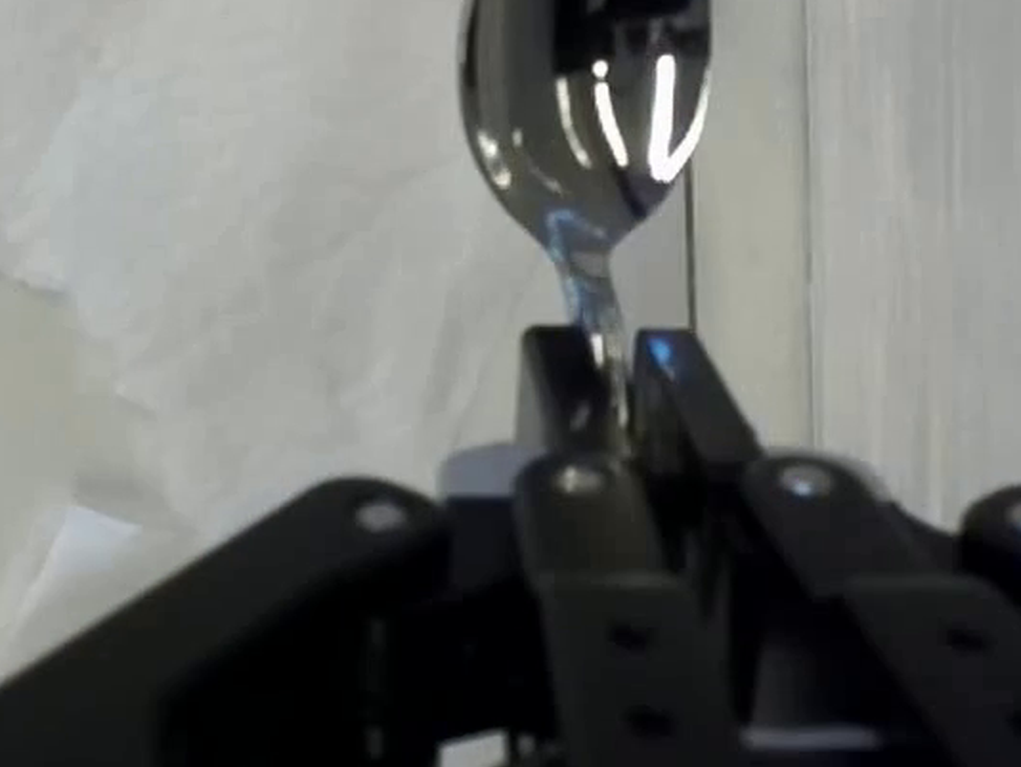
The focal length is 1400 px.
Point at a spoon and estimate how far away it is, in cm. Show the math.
Position in the image: (586, 29)
Endpoints: (460, 70), (707, 94)
Apparent size = sqrt((707 - 460)^2 + (94 - 70)^2) = 248 px
Actual size ≈ 3.3 cm
Depth = focal length * actual size / apparent size = 1400 * 3.3 / 248 = 18.6 cm
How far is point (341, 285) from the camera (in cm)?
27.8
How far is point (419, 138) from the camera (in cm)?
28.2
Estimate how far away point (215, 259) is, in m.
0.27
